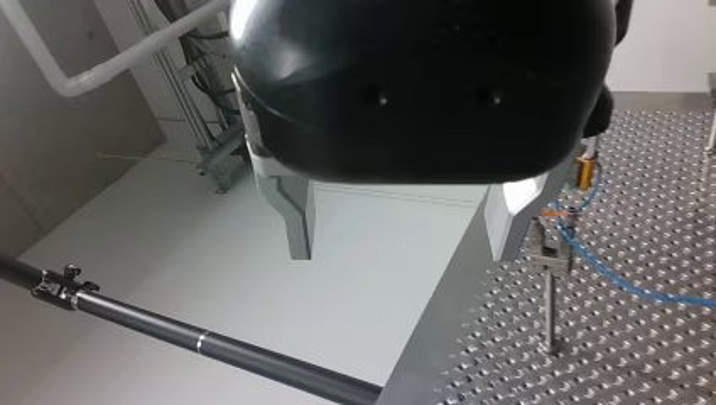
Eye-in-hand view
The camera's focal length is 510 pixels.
1. What is the true 3D distance from point 83,31 to the post near 551,279?
Taking depth into account, point 83,31 and the post near 551,279 are 2516 mm apart.
2. is the black rod near 211,345 closer than 800 mm to the camera
Return a boolean.
true
3. Is point 83,31 farther from the camera than the post near 551,279, or is it the other way around?
Given point 83,31 and the post near 551,279, the farther one from the lens is point 83,31.
4. From the camera's point of view, which is nearer: point 499,301 or point 171,199?
Point 499,301 and point 171,199 differ in depth, and the closer of them is point 499,301.
5. I'd like the distance from the camera to point 255,233.
From the viewpoint of this photo, point 255,233 is 1944 mm away.
6. Depth reading at point 681,372?
Point 681,372 sits 439 mm from the camera.
7. depth from camera for point 632,380
Relative to the camera, point 632,380 sits at a depth of 443 mm.
8. Tell me the distance between the black rod near 211,345 and point 255,233.
The segment joining the black rod near 211,345 and point 255,233 has a length of 1341 mm.
